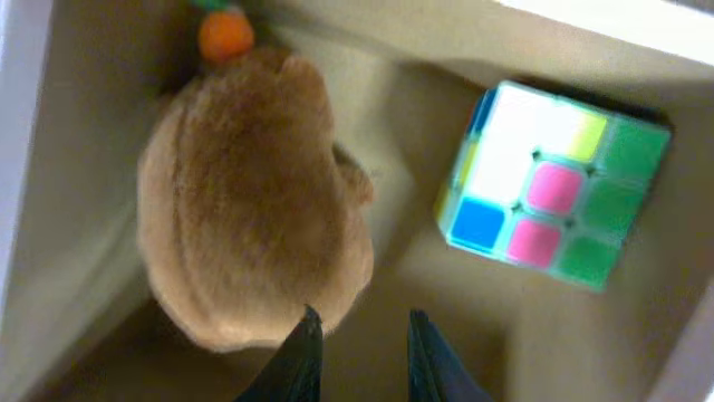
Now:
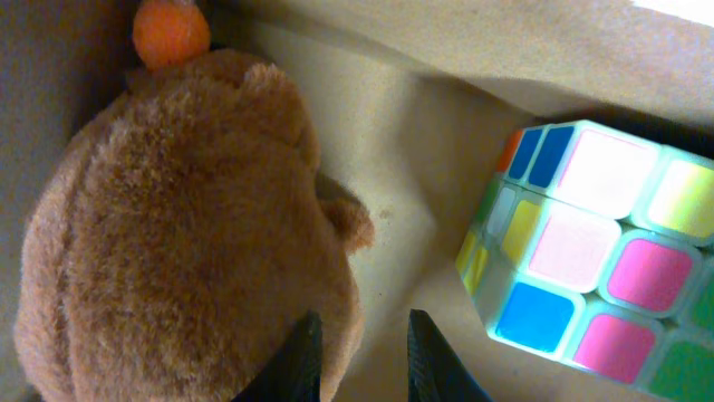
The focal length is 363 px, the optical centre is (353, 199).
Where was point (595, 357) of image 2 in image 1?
[520, 252]
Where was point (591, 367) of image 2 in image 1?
[518, 258]
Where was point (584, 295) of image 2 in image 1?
[512, 209]
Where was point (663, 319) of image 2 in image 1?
[565, 221]
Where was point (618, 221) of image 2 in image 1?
[531, 153]
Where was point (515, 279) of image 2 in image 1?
[463, 199]
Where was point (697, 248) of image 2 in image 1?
[584, 168]
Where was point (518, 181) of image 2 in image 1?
[469, 136]
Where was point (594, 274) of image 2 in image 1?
[517, 193]
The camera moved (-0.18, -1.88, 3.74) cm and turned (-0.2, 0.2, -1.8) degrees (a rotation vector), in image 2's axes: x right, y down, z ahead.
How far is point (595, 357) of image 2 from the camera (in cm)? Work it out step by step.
In image 1: (520, 252)
Lens distortion: small
With the camera's turn undone = (520, 252) rotated by (0.2, -0.2, 1.8) degrees = (517, 256)
Parallax in y = 256 - 357 = -101 px
Pixels from centre = 256 - 199 = 57 px
Depth = (focal length * move down - pixels from centre * move ahead) / parallax = (363 * (-1.88) - 57 * 3.74) / (-101) = (-682.44 - 213.18) / (-101) = -895.62 / (-101) = 8.9 cm
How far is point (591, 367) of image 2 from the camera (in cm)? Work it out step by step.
In image 1: (518, 258)
Lens distortion: small
With the camera's turn undone = (518, 258) rotated by (0.2, -0.2, 1.8) degrees = (514, 262)
Parallax in y = 262 - 367 = -105 px
Pixels from centre = 262 - 199 = 63 px
Depth = (focal length * move down - pixels from centre * move ahead) / parallax = (363 * (-1.88) - 63 * 3.74) / (-105) = (-682.44 - 235.62) / (-105) = -918.06 / (-105) = 8.7 cm
